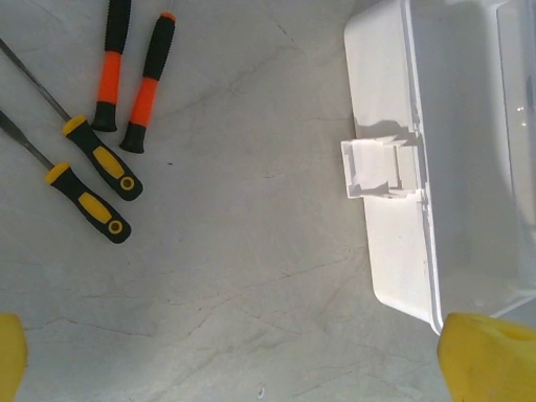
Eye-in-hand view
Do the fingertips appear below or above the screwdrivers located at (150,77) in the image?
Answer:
below
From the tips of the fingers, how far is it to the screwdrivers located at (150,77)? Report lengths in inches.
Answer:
8.2 inches
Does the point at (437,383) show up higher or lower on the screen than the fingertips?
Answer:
lower
